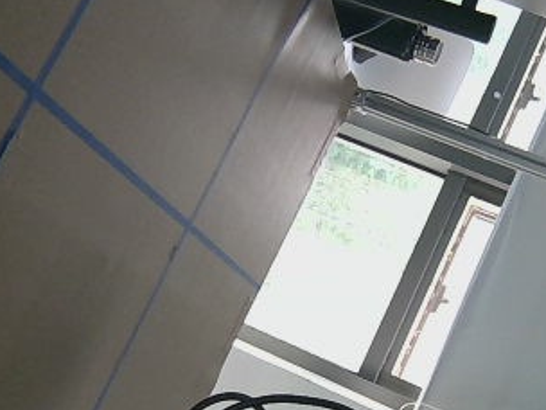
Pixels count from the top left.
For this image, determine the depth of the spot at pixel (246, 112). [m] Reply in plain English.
The spot at pixel (246, 112) sits about 1.1 meters away.
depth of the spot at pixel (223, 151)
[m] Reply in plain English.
The camera is 1.1 meters from the spot at pixel (223, 151).
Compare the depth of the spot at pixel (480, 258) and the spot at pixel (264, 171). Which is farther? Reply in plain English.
The spot at pixel (480, 258) is further.
